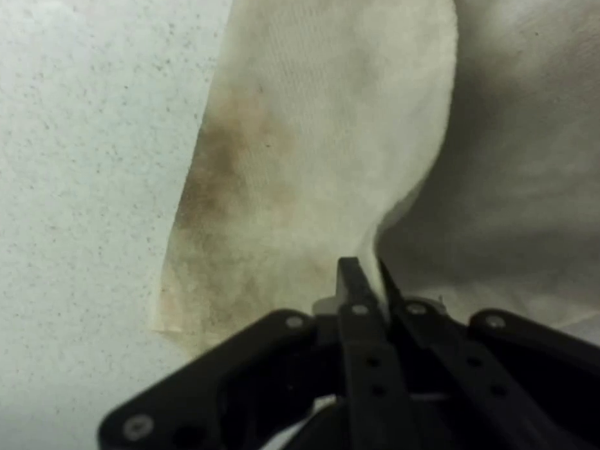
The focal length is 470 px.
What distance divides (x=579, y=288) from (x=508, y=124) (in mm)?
84

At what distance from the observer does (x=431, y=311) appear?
0.129m

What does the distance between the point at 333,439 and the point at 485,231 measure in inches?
6.04

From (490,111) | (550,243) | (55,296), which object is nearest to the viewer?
(490,111)

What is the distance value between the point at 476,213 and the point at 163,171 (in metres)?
0.150

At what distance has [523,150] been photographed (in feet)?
0.649

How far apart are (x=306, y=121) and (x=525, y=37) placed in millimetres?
88

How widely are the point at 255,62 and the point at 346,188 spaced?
2.68 inches

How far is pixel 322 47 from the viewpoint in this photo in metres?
0.195

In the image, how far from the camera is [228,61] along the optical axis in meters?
0.206

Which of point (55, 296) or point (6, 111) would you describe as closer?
point (6, 111)

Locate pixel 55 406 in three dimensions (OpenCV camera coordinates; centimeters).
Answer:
(-18.2, 13.5, 33.9)

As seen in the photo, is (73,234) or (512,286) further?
(73,234)

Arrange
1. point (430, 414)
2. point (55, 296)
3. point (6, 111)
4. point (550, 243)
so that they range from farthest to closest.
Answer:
1. point (55, 296)
2. point (6, 111)
3. point (550, 243)
4. point (430, 414)

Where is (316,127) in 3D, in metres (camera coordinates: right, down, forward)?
(0.007, -0.043, 0.210)

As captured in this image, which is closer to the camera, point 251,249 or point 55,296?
point 251,249

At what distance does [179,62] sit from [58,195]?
0.354 feet

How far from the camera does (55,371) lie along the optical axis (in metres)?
0.321

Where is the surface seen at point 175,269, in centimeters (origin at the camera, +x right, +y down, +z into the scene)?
(-7.0, 2.5, 26.1)

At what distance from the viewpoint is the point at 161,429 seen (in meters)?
0.084

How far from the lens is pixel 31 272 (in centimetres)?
28.5

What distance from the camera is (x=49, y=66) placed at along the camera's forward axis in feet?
0.732

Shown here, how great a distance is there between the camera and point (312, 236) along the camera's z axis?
0.761 ft
